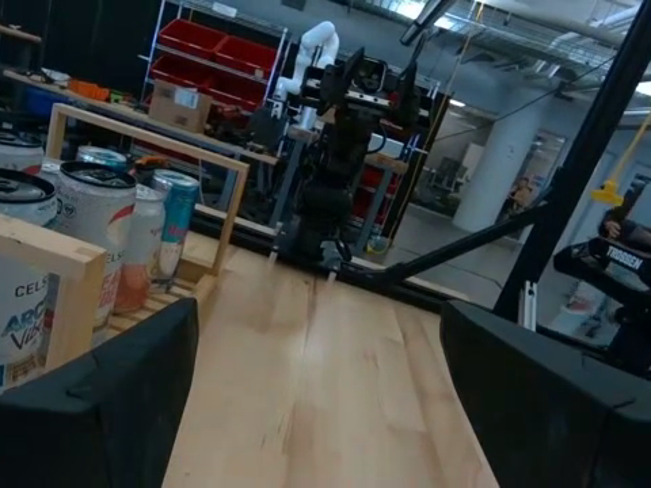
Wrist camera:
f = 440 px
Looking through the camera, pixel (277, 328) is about 21 in away.
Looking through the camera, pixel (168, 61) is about 113 in away.
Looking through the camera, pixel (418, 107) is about 24 in away.
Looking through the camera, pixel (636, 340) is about 31 in away.
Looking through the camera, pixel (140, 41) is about 127 in away.
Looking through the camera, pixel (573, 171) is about 28 in away.
